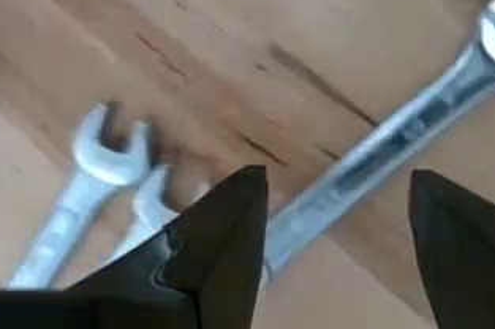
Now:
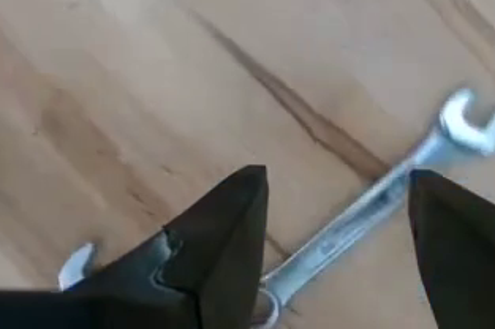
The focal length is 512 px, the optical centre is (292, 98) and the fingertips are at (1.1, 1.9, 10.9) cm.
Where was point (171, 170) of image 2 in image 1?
[183, 4]
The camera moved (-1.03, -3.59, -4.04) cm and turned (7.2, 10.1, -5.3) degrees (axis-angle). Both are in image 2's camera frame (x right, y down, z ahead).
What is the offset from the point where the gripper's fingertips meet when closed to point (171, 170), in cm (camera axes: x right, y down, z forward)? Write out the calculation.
Same point in image 1: (183, 4)
Lens distortion: small
With the camera's turn undone = (183, 4) rotated by (-7.2, -10.1, 5.3) degrees = (93, 52)
Parallax in y = 52 - 170 = -118 px
Pixels from centre = 52 - 98 = -46 px
Depth = (focal length × move down - pixels from centre × move ahead) / parallax = (512 × (-3.59) - (-46) × (-4.04)) / (-118) = (-1838.08 - 185.84) / (-118) = -2023.92 / (-118) = 17.2 cm
Right of the camera = (x - centre x) × depth / focal length = (171 - 292) × 17.2 / 512 = -4.1 cm
Down from the camera = (y - centre y) × depth / focal length = (170 - 98) × 17.2 / 512 = 2.4 cm
From the fingertips = (right, down, depth) - fingertips = (-4.1, 2.4, 17.2) - (1.1, 1.9, 10.9) = (-5.2, 0.5, 6.3) cm
Would closing now pinch that exact spot? no
